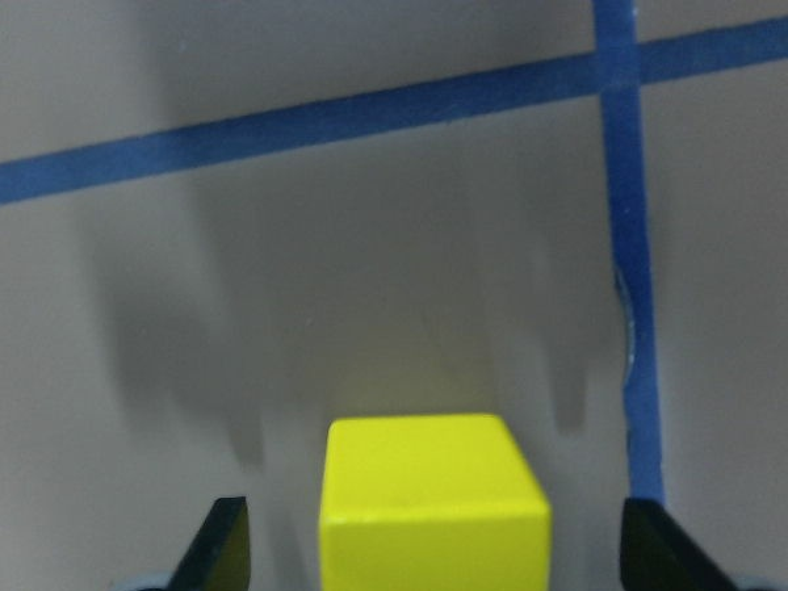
(1) Tell me how far the end effector's fingertips are from the smooth yellow block. Answer in inches. Format: JSON
Solution: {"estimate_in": 0.9}
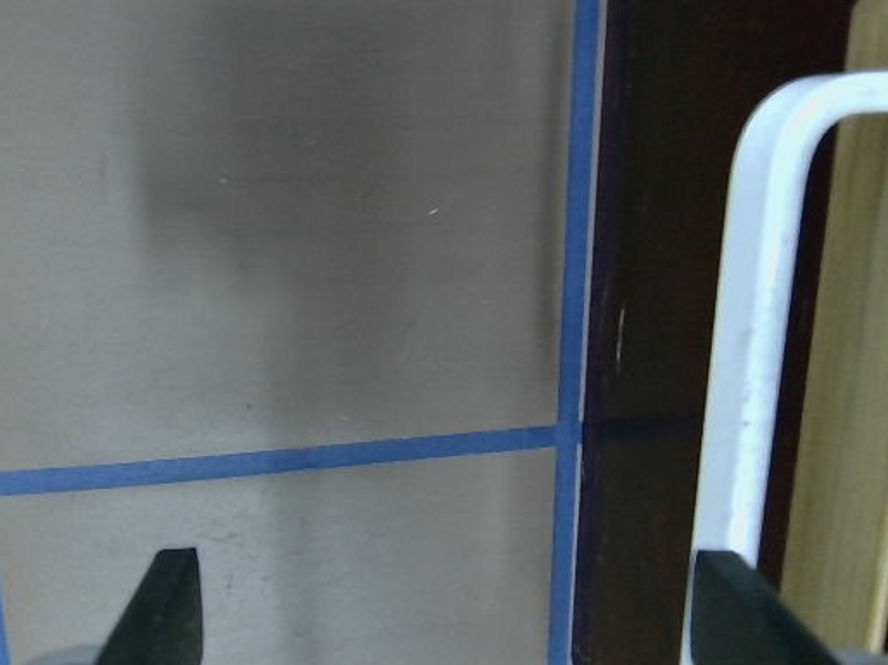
(2) Tell me how far the end effector's fingertips are from the white handle. Answer in inches. Format: JSON
Solution: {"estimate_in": 3.9}
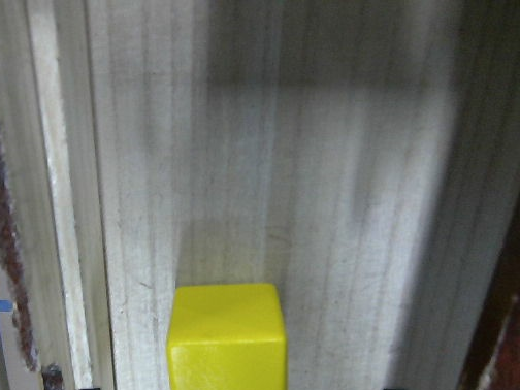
(3) Tell me how far the end effector's fingertips are from the small yellow block. Answer in inches. Format: JSON
Solution: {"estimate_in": 1.2}
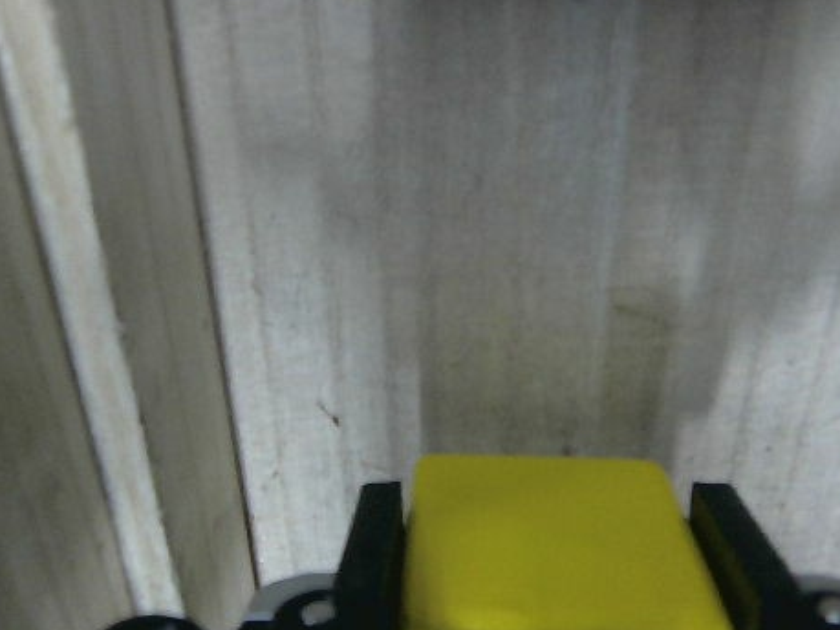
(4) Tell me how far the end effector's fingertips are from the smooth yellow block. Answer in inches. Format: JSON
Solution: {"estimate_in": 1.4}
